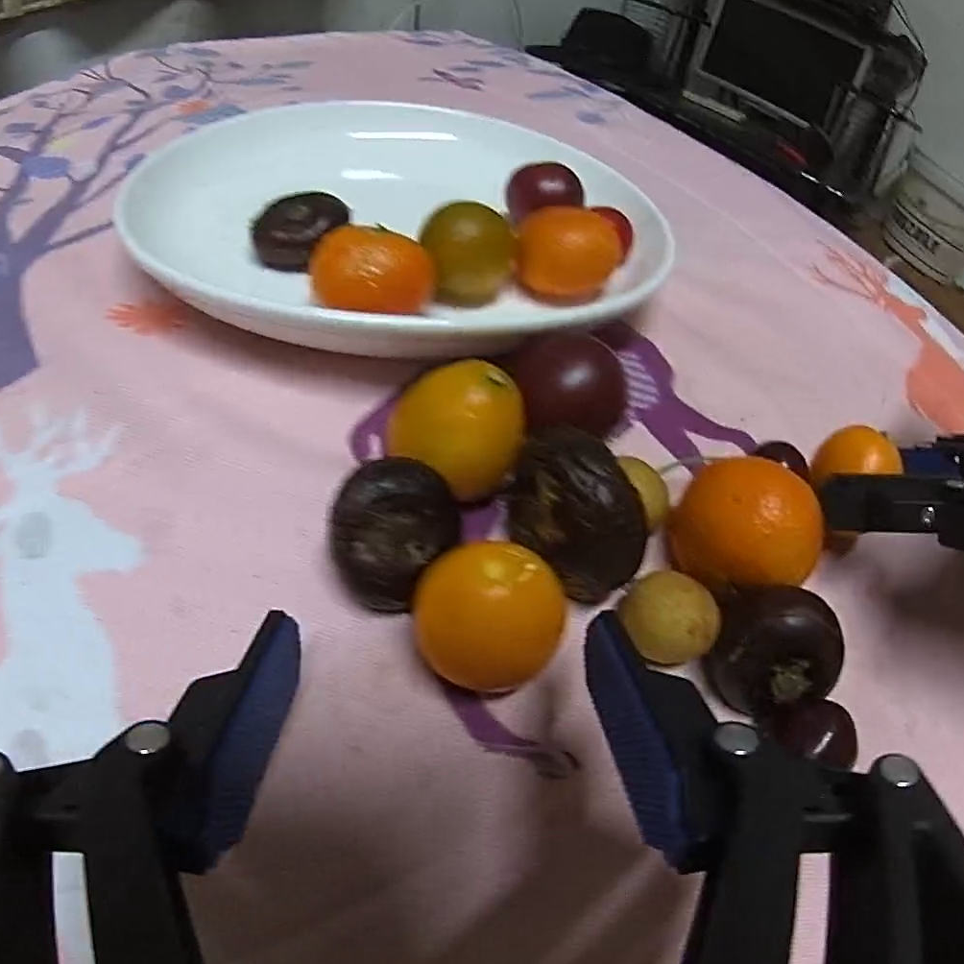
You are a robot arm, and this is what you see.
Input: If this photo were printed as a transparency, would the yellow-green fruit at [669, 614] appear on the left or right when viewed face-up?
Output: Right
Input: Quick one: tapping the tangerine at [360, 268] to move it farther from the yellow-green fruit at [669, 614]. left or right side, as seen in the image?
Output: Right
